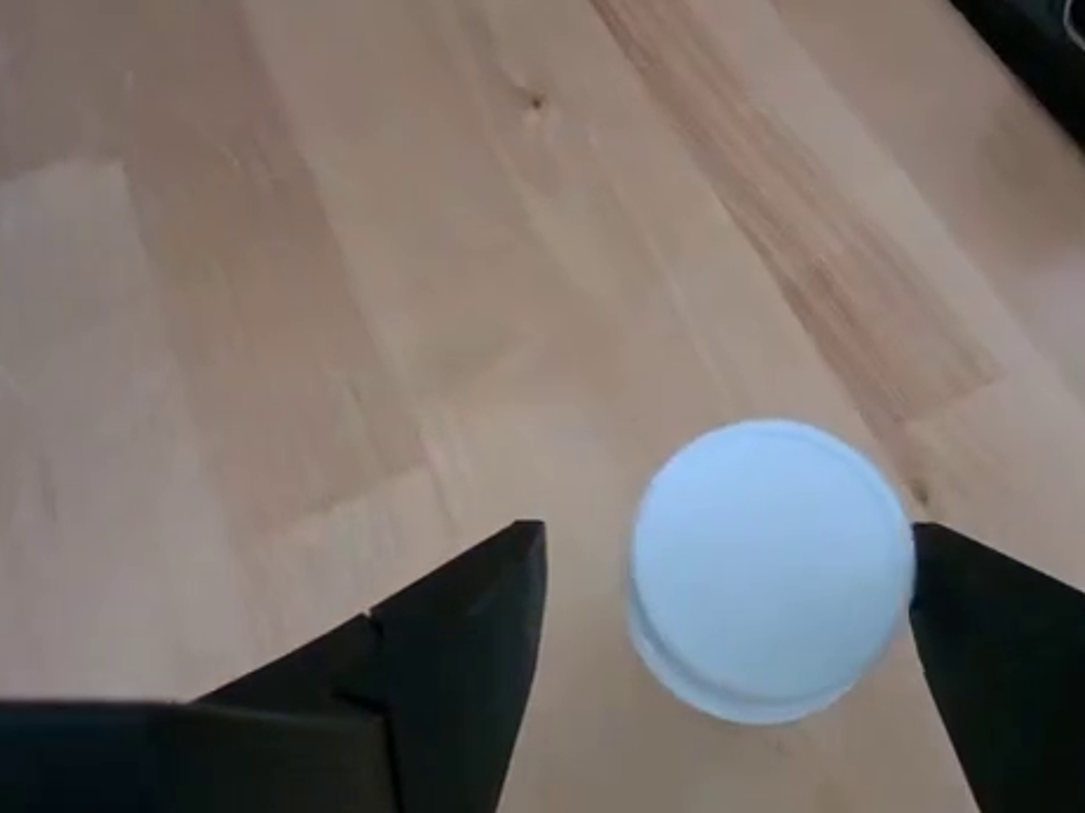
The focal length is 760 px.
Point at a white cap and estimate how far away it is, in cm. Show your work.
Pixel: (771, 536)
Edge pixels: (632, 572), (912, 572)
Size in pixels = 912 - 632 = 280 px
True size: about 3.4 cm
Distance from the camera = focal length * true size / size in pixels = 760 * 3.4 / 280 = 9.2 cm
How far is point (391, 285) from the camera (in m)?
0.192
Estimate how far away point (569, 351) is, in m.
0.183
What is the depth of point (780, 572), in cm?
9.3
